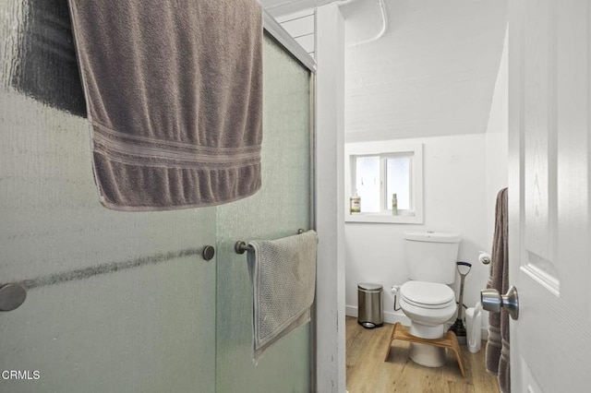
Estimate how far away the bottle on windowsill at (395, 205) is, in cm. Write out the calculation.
Edges: (395, 193), (395, 215)
Actual size: about 21.1 cm
Size in the image = 215 - 193 = 22 px
Focal length: about 310 px
Depth = focal length * actual size / size in the image = 310 * 21.1 / 22 = 297.3 cm
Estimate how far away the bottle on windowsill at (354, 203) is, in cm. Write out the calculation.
Edges: (355, 189), (355, 213)
Actual size: about 23.2 cm
Size in the image = 213 - 189 = 24 px
Depth = focal length * actual size / size in the image = 310 * 23.2 / 24 = 299.7 cm
